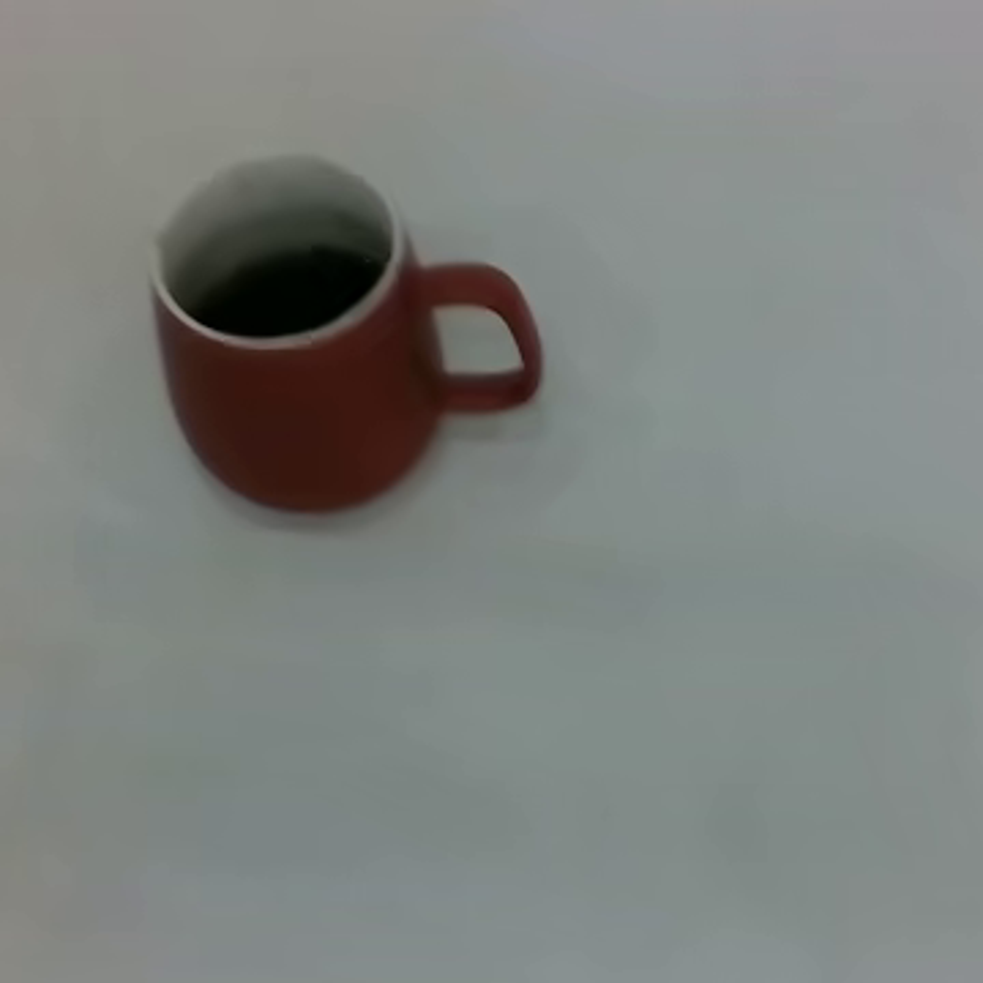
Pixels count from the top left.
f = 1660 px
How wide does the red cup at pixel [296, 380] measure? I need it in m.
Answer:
Roughly 0.093 m.
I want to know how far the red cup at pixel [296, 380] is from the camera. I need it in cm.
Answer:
That's 50.6 cm.
